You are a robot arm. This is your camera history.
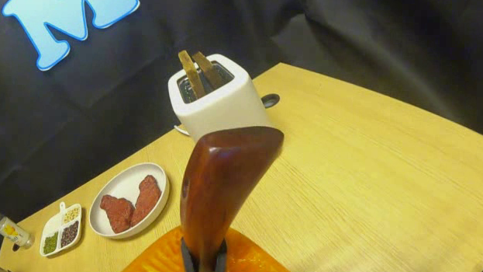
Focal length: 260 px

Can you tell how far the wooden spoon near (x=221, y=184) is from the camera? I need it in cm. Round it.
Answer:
9 cm.
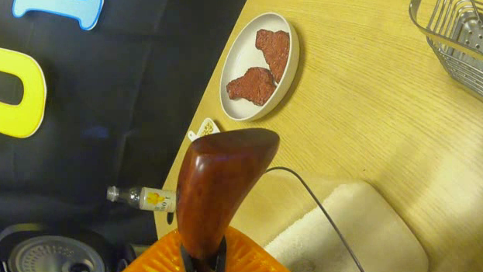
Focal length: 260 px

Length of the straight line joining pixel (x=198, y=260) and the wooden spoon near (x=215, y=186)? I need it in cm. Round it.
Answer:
approx 5 cm
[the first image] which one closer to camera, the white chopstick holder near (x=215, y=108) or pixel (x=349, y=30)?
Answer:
Pretty sure it's the white chopstick holder near (x=215, y=108).
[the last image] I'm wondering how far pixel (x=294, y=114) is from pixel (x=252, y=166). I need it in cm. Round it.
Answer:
Somewhere around 27 cm.
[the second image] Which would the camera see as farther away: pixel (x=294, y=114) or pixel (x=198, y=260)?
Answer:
That would be pixel (x=294, y=114).
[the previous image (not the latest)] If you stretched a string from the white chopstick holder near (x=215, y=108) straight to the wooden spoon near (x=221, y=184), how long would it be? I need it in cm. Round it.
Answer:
About 25 cm.
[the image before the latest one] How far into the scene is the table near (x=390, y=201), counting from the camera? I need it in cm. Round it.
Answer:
The camera is 26 cm from the table near (x=390, y=201).
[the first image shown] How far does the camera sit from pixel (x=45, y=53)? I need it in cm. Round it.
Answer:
Somewhere near 51 cm.
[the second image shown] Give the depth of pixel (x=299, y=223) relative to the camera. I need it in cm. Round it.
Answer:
That's 27 cm.
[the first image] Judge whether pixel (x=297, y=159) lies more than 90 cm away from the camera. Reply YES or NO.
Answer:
NO.
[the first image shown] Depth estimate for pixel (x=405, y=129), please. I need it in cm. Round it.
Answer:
Its depth is about 33 cm.
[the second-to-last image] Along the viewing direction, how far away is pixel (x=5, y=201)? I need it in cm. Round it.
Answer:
I'd estimate 55 cm.
